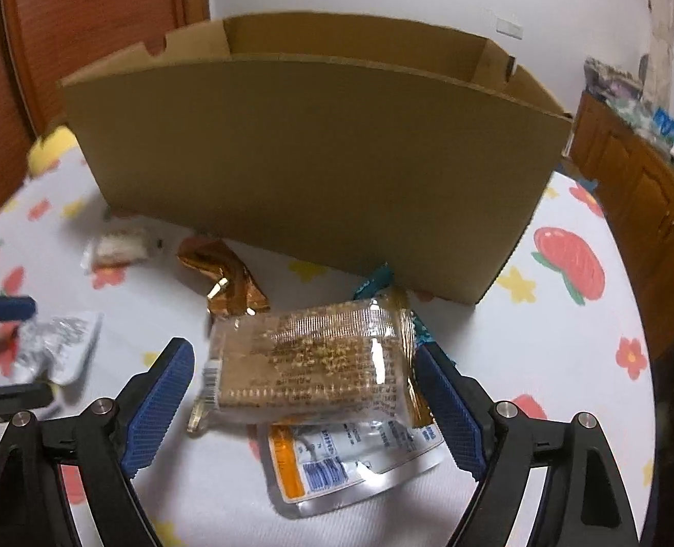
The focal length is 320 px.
1. Relative to the camera, is the surface at (46,272) nearer than the surface at (225,411)?
no
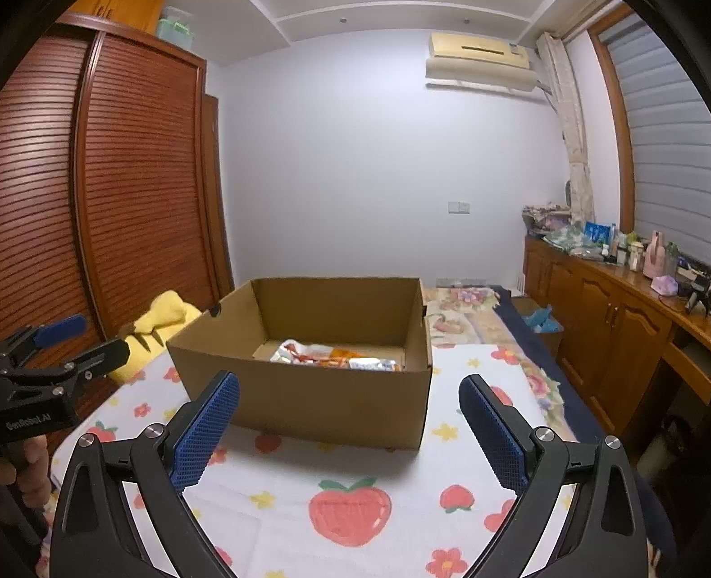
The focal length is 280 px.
2. Relative to the camera, is the surface at (243,160) nearer than the surface at (207,480)?
no
